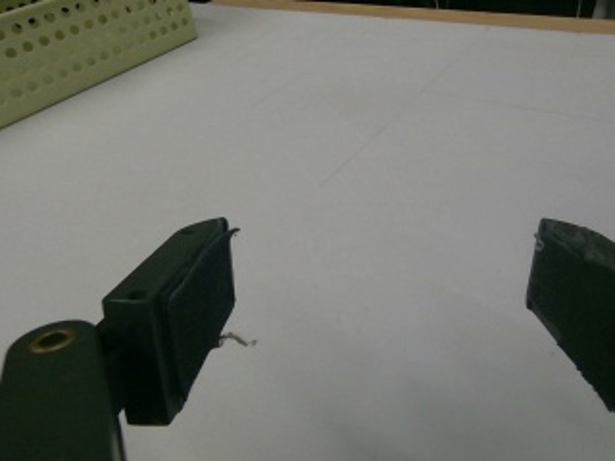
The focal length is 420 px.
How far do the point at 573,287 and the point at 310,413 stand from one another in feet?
0.370

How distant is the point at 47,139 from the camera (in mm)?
377

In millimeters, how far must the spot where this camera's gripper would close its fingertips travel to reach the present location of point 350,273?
95

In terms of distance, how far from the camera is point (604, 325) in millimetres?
70

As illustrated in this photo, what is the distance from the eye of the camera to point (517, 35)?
0.371m

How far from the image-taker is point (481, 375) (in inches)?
6.13

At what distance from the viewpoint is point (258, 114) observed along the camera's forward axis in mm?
343

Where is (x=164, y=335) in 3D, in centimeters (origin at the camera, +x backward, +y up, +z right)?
(-7.1, -1.7, -2.3)

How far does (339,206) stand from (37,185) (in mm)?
227

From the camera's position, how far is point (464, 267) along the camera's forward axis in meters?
0.194

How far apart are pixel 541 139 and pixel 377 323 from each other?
6.71 inches

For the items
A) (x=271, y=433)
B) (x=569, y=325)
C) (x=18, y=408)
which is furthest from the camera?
(x=271, y=433)

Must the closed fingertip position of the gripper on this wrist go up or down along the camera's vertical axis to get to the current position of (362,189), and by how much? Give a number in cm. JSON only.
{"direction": "up", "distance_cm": 3.1}

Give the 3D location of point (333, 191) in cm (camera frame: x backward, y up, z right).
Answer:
(-25.4, 2.4, 1.6)

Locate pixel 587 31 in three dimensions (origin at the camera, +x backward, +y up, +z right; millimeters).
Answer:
(-355, 182, 255)

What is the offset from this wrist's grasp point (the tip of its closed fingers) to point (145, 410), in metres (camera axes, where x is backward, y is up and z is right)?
(0.039, -0.024, -0.047)

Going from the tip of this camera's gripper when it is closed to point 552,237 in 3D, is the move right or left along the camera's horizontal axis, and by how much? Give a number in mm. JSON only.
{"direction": "right", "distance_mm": 33}

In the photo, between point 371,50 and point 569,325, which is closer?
point 569,325

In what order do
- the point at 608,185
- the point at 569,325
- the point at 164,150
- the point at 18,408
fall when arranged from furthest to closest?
the point at 164,150 > the point at 608,185 > the point at 569,325 > the point at 18,408

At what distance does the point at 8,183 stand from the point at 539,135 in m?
0.381

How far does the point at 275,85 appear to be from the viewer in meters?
0.379

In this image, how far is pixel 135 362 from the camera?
0.070 m

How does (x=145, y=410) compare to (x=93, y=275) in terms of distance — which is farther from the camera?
(x=93, y=275)

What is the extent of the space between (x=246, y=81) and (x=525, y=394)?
13.67 inches

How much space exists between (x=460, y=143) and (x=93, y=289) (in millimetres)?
233

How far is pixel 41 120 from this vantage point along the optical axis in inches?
15.89

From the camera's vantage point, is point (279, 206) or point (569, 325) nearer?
point (569, 325)
